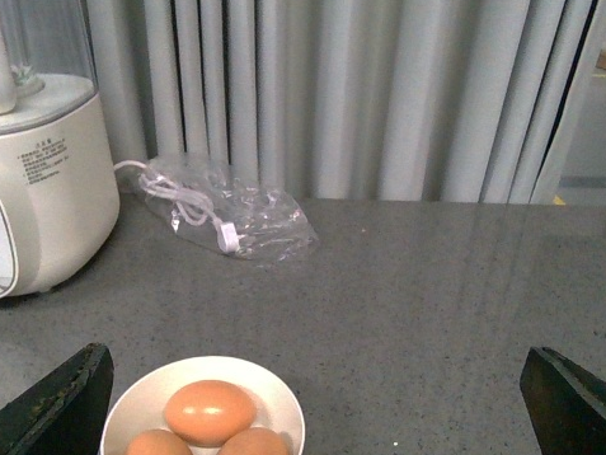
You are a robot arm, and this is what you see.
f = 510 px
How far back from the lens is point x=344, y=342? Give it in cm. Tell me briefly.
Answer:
Point x=344, y=342 sits 43 cm from the camera.
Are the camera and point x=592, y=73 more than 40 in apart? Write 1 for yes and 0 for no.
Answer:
0
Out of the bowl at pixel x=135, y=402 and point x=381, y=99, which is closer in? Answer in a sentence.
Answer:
For the bowl at pixel x=135, y=402 versus point x=381, y=99, closer to the camera is the bowl at pixel x=135, y=402.
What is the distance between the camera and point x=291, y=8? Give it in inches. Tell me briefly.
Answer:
The camera sees point x=291, y=8 at a depth of 22 in.
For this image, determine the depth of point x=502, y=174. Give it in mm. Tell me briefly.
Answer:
The distance between the lens and point x=502, y=174 is 680 mm.
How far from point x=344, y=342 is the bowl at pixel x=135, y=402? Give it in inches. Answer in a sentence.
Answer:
From the bowl at pixel x=135, y=402 to point x=344, y=342 it is 7 in.
